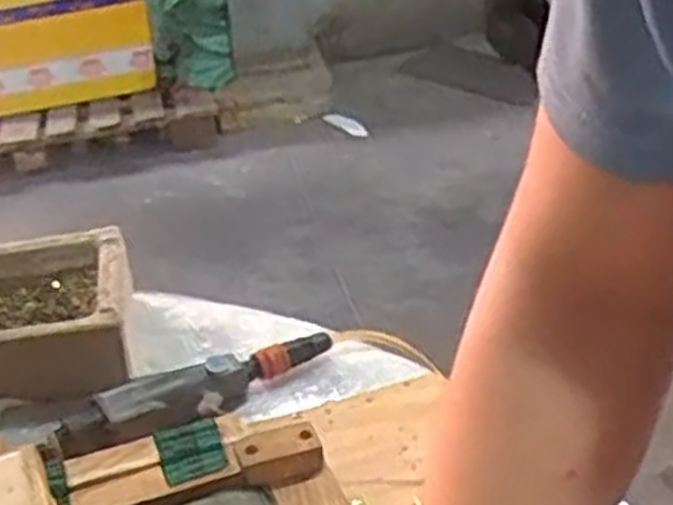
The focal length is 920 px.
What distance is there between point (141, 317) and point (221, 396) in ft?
0.58

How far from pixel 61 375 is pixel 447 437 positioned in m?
0.57

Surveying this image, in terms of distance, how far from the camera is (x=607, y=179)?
0.36 metres

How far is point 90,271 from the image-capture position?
89.9cm

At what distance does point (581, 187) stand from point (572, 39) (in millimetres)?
54

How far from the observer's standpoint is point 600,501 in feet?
1.30

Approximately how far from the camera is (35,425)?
770mm

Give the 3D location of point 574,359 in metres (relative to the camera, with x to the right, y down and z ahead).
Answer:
(0.093, 0.044, 0.380)

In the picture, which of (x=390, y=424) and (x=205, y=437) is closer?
(x=205, y=437)

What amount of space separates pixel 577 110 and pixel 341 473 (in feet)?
1.35

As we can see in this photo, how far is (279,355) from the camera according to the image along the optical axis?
2.655 ft

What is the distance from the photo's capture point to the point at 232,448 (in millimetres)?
650

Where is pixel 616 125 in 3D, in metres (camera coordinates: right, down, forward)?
(0.093, -0.041, 0.341)

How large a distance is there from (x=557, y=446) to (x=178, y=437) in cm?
34.9

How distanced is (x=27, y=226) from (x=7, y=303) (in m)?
1.93

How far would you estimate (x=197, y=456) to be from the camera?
0.65 m

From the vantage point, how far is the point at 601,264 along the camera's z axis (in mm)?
366

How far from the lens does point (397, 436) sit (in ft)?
2.38

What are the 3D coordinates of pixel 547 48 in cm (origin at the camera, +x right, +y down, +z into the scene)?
(7.4, -7.2, 36.4)
